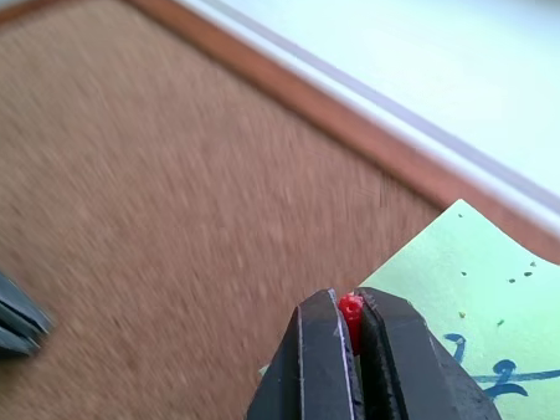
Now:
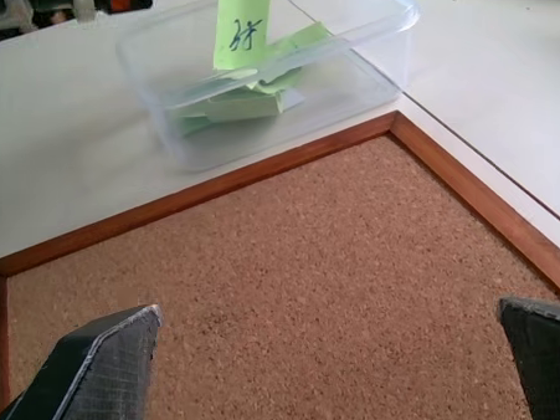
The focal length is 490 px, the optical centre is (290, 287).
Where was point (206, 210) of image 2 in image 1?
out of view
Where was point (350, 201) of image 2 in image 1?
[55, 66]
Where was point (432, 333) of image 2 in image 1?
[167, 192]
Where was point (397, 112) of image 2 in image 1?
out of view
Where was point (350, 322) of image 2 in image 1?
[58, 200]
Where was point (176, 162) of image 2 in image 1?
out of view
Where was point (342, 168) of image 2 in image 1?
[42, 31]
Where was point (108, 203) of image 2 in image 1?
out of view
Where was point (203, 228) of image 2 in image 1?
out of view
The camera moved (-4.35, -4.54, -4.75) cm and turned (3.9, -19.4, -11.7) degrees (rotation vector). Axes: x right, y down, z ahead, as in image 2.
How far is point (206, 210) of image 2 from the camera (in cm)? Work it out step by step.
In image 1: out of view, so can't triangulate
Depth by eye ≈ 31.1 cm
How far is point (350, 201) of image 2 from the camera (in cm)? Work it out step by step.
In image 1: (55, 66)
Lens distortion: small
With the camera's turn undone = (55, 66) rotated by (-3.9, 19.4, 11.7) degrees = (279, 98)
Shift in y = 98 - 201 = -103 px
Pixels from centre = 98 - 287 = -189 px
Depth = (focal length * move down - pixels from centre * move ahead) / shift = (490 * (-4.54) - (-189) * (-4.75)) / (-103) = (-2224.6 - 897.75) / (-103) = -3122.35 / (-103) = 30.3 cm
